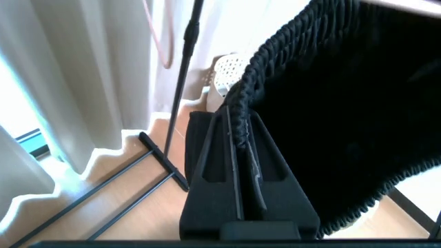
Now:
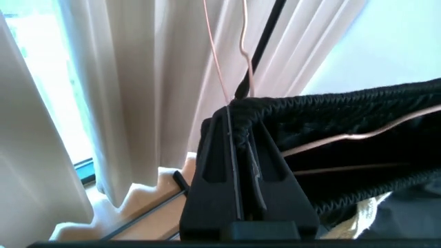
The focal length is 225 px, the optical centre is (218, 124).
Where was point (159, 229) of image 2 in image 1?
[129, 189]
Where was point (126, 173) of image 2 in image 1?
[84, 141]
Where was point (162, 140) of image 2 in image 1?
[119, 100]
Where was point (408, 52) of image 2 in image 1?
out of view
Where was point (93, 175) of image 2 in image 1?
[45, 146]
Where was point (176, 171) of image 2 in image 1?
[142, 133]
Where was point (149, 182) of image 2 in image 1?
[113, 146]
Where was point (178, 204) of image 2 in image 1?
[148, 165]
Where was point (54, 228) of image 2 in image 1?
[11, 201]
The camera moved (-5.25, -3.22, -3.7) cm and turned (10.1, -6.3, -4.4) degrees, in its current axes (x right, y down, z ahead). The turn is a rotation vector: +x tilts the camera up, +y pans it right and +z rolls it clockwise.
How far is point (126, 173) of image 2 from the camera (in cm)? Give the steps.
Same point in image 1: (84, 141)
Lens distortion: small
With the camera's turn undone = (84, 141) rotated by (-10.1, 6.3, 4.4) degrees = (110, 170)
Disparity in x = 110 − 126 = -16 px
Pixels from centre = 110 − 218 = -108 px
Depth = (focal length × move right − pixels from centre × move ahead) / disparity = (225 × (-5.25) − (-108) × (-3.7)) / (-16) = (-1181.25 − 399.6) / (-16) = -1580.85 / (-16) = 98.8 cm
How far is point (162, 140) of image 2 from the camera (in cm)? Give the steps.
Same point in image 1: (119, 100)
Lens distortion: small
With the camera's turn undone = (119, 100) rotated by (-10.1, 6.3, 4.4) degrees = (148, 134)
Disparity in x = 148 − 162 = -14 px
Pixels from centre = 148 − 218 = -70 px
Depth = (focal length × move right − pixels from centre × move ahead) / disparity = (225 × (-5.25) − (-70) × (-3.7)) / (-14) = (-1181.25 − 259) / (-14) = -1440.25 / (-14) = 102.9 cm
